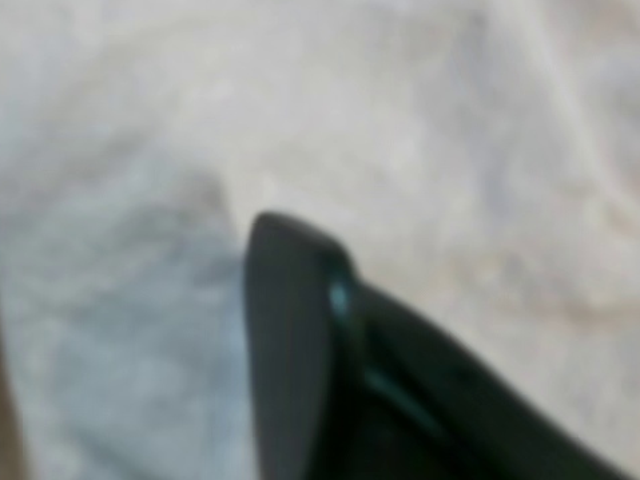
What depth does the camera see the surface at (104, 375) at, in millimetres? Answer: It's roughly 104 millimetres from the lens.
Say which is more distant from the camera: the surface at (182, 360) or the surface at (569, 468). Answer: Probably the surface at (182, 360).
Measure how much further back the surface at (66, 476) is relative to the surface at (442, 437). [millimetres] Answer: Looks like 24 millimetres.
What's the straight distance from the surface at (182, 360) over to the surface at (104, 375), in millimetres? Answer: It comes to 12 millimetres.
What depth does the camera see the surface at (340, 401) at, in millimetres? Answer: About 87 millimetres from the camera.
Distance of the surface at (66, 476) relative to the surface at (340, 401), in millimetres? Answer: Looks like 44 millimetres.
